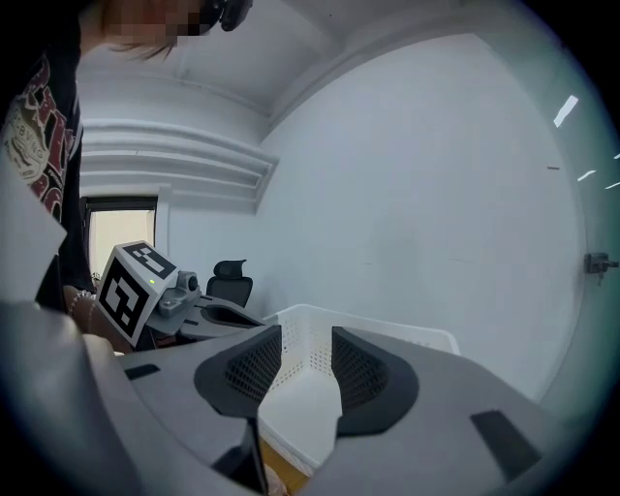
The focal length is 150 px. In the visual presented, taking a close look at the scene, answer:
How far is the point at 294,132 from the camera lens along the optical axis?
1116 mm

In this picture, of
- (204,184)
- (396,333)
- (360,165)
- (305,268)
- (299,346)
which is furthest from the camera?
(204,184)

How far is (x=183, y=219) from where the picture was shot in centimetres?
112.2

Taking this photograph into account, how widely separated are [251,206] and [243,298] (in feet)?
3.626

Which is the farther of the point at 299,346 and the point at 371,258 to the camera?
the point at 371,258

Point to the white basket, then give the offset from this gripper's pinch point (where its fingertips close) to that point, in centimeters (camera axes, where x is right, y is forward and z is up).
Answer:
(387,329), offset (16.3, 14.1, -9.7)

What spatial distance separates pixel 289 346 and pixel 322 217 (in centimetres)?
80.8

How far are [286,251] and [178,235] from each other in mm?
1027

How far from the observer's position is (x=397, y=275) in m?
0.663

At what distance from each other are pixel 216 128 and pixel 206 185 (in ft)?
2.313

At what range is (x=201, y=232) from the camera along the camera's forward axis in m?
1.248

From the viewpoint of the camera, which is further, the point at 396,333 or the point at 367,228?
the point at 367,228

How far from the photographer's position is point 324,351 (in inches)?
13.77

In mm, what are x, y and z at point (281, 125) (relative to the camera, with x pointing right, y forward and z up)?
(-276, 1240, 1336)

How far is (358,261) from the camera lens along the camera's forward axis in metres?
0.809

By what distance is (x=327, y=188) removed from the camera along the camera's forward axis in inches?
36.49

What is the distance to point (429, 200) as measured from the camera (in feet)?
1.762

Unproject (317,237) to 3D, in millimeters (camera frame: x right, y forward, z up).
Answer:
(65, 1014, 105)
